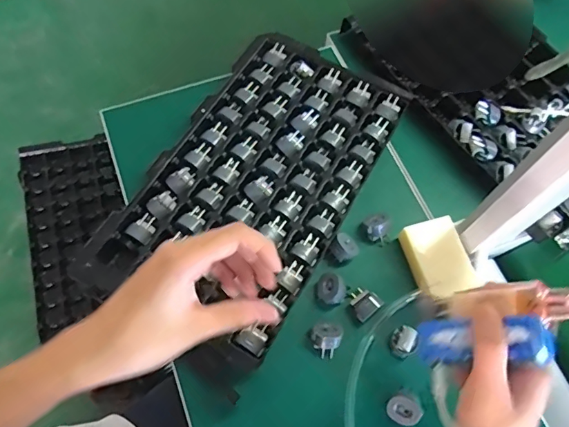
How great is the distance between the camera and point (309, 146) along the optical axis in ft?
1.635

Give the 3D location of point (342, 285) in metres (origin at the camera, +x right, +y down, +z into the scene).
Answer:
(0.055, 0.069, 0.440)

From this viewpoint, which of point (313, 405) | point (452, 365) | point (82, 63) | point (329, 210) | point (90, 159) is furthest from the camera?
point (82, 63)

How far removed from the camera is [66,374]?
27.0 cm

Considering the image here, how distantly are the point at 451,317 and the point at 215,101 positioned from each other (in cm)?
33.9

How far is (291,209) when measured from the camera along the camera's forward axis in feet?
1.565

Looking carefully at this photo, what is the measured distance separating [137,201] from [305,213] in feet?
0.554

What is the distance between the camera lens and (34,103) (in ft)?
5.242

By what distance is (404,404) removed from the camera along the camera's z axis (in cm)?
39.9

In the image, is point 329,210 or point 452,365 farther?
point 329,210

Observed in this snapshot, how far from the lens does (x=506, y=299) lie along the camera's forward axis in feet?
0.955

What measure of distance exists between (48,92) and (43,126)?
118mm

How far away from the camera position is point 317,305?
45.3 centimetres

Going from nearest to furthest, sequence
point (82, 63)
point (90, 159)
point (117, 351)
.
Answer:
point (117, 351) < point (90, 159) < point (82, 63)

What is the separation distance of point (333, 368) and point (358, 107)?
0.285m

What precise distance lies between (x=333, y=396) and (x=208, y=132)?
0.977 feet

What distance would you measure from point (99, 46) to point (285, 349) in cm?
149.1

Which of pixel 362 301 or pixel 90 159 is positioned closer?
pixel 362 301

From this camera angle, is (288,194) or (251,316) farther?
(288,194)

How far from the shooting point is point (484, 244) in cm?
45.3

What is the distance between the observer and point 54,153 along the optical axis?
811mm

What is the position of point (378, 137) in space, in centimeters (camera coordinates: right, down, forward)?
(10.5, -8.5, 51.1)

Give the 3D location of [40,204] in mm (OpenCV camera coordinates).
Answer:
(-413, -15, 779)
